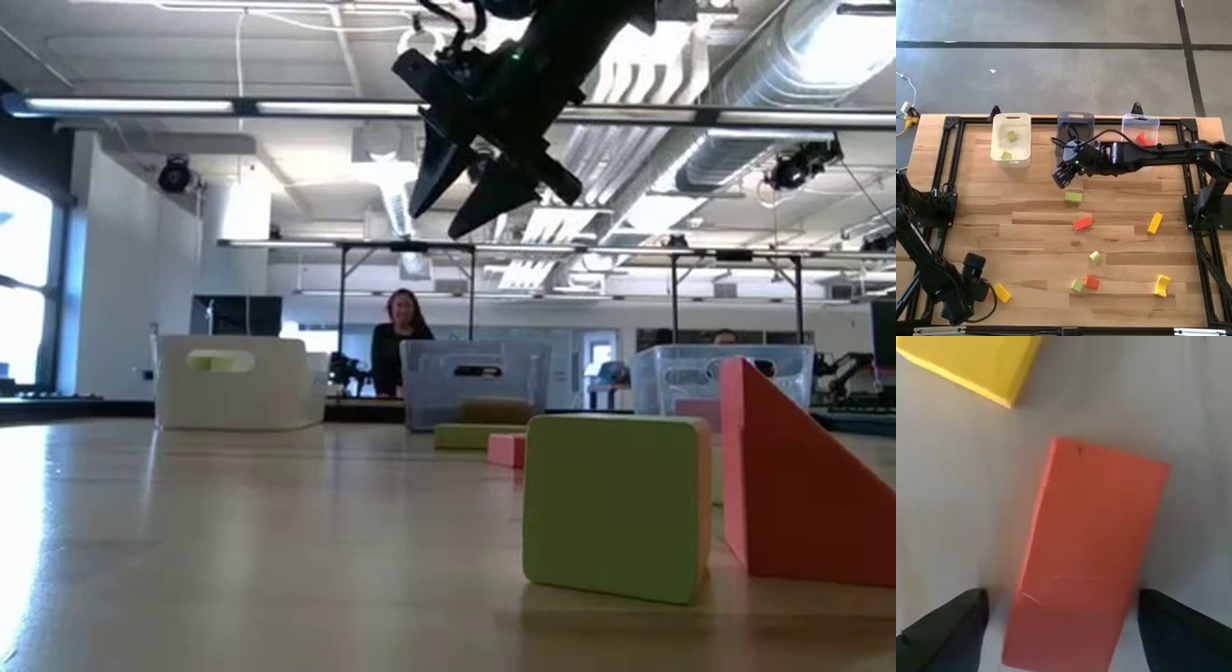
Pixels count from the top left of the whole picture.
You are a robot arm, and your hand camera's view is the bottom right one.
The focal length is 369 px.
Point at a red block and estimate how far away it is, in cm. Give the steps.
Pixel: (1082, 558)
Edge pixels: (1026, 549), (1137, 577)
Apparent span = √((1137 − 1026)² + (577 − 549)²) = 114 px
True span ≈ 2.8 cm
Depth = focal length × true span / apparent span = 369 × 2.8 / 114 = 9.1 cm
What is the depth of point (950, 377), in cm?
8.2
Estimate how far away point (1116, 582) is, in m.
0.092
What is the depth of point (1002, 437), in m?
0.095
